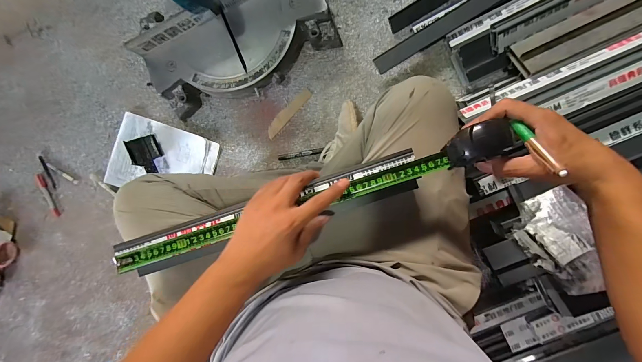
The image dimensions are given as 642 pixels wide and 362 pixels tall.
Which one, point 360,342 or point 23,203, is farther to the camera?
point 23,203

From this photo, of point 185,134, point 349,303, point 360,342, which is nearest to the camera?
point 360,342

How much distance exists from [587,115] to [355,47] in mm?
504

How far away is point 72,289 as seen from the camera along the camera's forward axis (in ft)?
2.831

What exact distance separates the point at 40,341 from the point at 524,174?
1314mm

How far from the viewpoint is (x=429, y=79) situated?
0.510 m

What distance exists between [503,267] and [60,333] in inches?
48.03

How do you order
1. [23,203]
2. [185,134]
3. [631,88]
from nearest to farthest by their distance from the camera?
[631,88]
[185,134]
[23,203]

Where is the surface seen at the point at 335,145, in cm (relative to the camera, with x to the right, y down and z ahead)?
(3.4, -8.5, 68.5)

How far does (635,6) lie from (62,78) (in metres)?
1.414

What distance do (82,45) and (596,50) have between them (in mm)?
1257

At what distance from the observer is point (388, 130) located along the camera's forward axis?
0.493 meters

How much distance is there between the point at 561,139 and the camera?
31.3cm

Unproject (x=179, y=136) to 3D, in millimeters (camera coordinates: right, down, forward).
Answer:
(-392, -124, 801)

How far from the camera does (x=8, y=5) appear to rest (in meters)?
0.869

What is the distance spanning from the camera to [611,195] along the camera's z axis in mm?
306

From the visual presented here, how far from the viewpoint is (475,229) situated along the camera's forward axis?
70.8 cm

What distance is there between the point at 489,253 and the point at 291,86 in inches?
23.80

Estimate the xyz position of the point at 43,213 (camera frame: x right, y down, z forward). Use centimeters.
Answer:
(-82.8, 9.7, 86.1)

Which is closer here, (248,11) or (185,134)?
(248,11)

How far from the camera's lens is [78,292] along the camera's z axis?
86.5 centimetres

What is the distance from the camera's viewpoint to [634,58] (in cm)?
53.6

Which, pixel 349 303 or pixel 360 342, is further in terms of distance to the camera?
pixel 349 303
